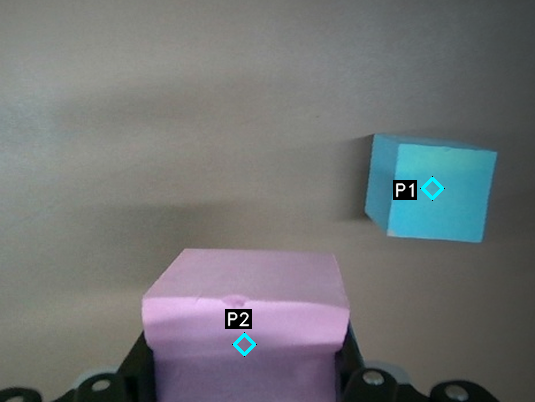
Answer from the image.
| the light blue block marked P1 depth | 27 centimeters |
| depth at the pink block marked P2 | 13 centimeters |
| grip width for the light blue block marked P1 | 8 centimeters |
